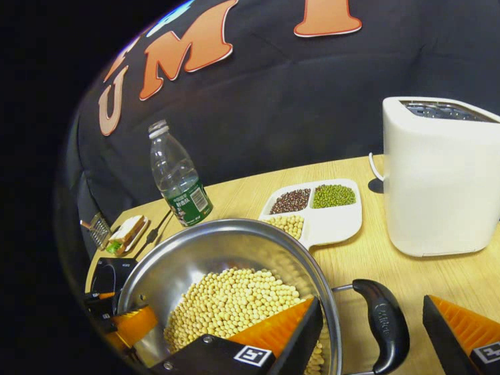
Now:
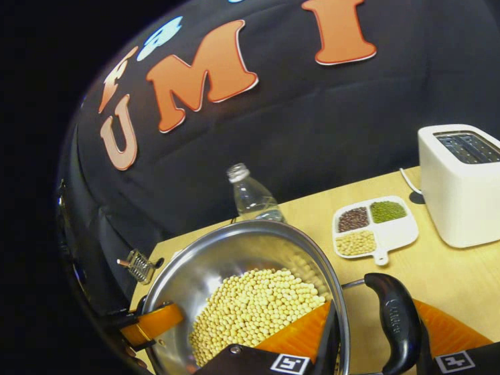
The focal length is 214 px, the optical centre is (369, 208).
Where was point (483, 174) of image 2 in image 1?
[451, 131]
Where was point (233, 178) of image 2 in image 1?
[151, 133]
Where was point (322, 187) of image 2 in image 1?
[282, 169]
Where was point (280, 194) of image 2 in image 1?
[235, 171]
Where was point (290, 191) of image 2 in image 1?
[246, 169]
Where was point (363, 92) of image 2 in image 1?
[340, 66]
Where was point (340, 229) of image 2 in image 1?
[272, 211]
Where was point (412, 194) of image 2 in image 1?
[373, 181]
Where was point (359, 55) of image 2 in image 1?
[340, 29]
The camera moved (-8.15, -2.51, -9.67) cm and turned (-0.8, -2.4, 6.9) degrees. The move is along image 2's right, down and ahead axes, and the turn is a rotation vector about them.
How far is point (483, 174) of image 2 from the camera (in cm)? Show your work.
Match in image 1: (451, 131)
Lens distortion: too large to triangulate
Depth by eye ≈ 23.2 cm
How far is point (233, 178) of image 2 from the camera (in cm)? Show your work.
Match in image 1: (151, 133)
Lens distortion: too large to triangulate
Depth by eye ≈ 24.9 cm
